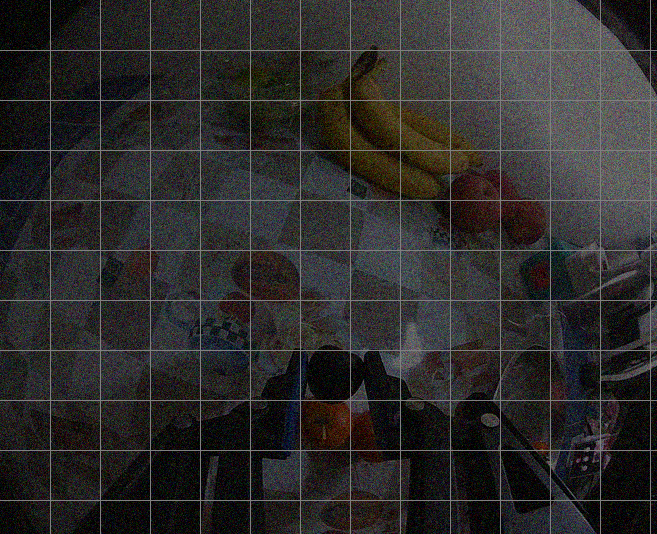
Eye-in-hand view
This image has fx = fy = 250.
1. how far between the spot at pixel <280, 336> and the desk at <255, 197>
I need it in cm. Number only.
12.0
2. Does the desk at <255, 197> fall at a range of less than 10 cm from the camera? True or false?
false
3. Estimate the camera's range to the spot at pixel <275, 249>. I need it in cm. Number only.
19.4
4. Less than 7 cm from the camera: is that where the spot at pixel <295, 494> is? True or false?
false
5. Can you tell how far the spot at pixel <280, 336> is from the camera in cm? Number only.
17.4
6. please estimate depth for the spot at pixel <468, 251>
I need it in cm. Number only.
27.1
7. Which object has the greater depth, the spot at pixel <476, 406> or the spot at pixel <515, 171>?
spot at pixel <515, 171>
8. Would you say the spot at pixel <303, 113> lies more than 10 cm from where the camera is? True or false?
true
